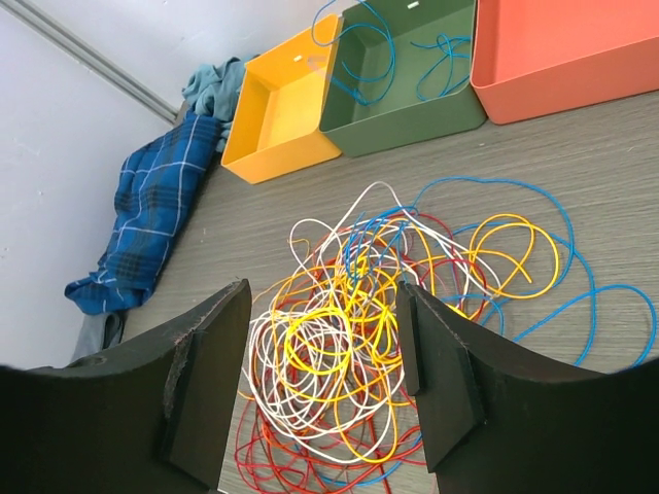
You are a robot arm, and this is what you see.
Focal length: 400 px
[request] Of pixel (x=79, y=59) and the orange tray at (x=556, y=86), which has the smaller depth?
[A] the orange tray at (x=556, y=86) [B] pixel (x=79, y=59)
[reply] A
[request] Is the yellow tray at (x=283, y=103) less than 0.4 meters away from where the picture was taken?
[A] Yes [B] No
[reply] B
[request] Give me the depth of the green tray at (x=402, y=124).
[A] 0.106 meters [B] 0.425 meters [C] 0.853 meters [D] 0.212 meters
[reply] B
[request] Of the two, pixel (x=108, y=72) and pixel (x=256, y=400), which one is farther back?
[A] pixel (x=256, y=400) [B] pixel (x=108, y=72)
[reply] B
